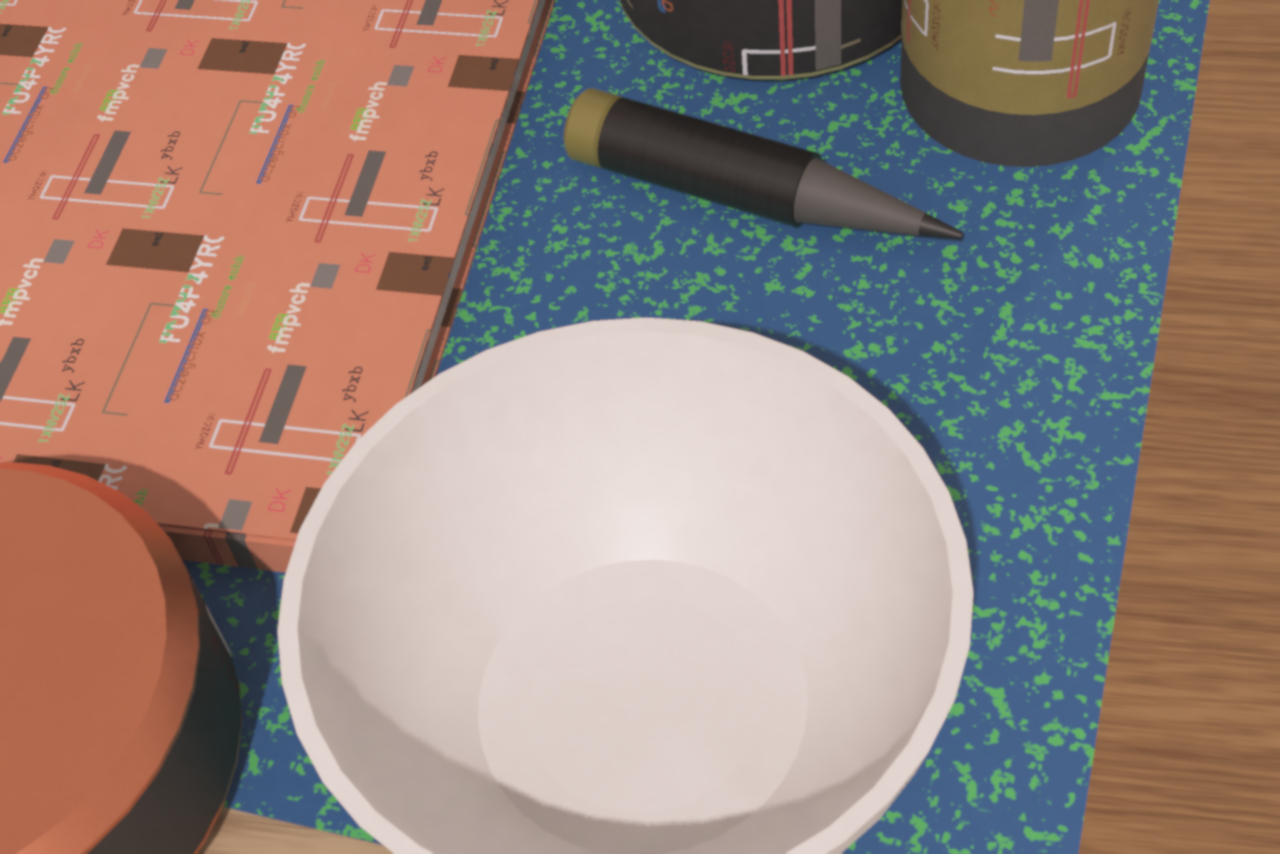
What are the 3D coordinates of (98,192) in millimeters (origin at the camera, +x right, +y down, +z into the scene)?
(-113, -49, 388)

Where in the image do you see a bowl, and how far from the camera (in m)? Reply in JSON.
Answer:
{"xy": [627, 602], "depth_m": 0.326}

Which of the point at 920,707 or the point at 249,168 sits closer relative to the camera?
the point at 920,707

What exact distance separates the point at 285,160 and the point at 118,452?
0.254 feet

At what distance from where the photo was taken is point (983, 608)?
0.324 metres

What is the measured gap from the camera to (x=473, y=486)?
32.2cm

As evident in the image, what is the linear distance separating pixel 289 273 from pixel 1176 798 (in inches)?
29.31

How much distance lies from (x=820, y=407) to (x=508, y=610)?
0.066 metres

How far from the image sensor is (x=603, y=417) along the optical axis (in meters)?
0.325

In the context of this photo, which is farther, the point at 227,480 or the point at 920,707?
the point at 227,480

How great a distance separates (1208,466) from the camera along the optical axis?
1106mm

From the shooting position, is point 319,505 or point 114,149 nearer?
point 319,505

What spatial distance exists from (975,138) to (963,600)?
136 mm

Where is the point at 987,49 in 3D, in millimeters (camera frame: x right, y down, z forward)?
(68, -73, 362)

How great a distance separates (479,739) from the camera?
312 mm

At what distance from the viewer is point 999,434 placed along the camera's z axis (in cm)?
34.5

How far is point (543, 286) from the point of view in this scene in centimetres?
37.6

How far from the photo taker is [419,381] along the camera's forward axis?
361 mm
